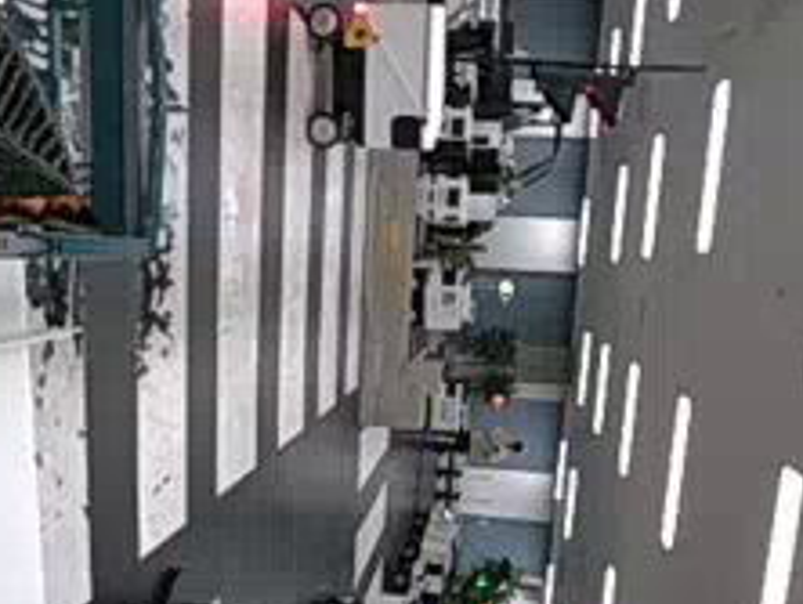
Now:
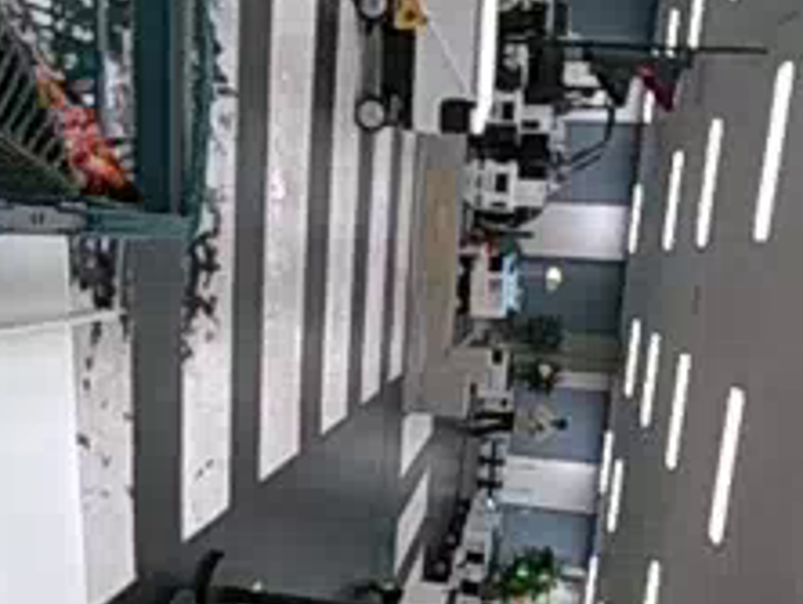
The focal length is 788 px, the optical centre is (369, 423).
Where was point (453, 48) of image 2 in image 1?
[404, 66]
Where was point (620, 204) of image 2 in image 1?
[569, 217]
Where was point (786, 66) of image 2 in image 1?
[723, 83]
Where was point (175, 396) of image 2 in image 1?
[130, 412]
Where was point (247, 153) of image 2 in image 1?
[200, 169]
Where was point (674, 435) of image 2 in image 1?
[626, 443]
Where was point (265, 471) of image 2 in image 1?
[223, 487]
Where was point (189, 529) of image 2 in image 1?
[146, 547]
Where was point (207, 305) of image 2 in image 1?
[162, 321]
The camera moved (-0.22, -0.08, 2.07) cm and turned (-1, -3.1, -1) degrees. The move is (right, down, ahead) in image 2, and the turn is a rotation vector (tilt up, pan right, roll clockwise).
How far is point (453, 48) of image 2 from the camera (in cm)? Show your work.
Same point in image 1: (404, 66)
Lens distortion: small
With the camera's turn undone = (404, 66) rotated by (1, 3.1, 1) degrees = (454, 49)
Disparity in x = 454 − 453 = 1 px, too small to triangulate
Depth by eye ≈ 407.7 cm
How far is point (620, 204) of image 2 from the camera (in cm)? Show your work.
Same point in image 1: (569, 217)
Lens distortion: small
With the camera's turn undone = (569, 217) rotated by (1, 3.1, 1) degrees = (620, 203)
Disparity in y = 203 − 204 = -1 px, too small to triangulate
Depth by eye ≈ 1402.7 cm
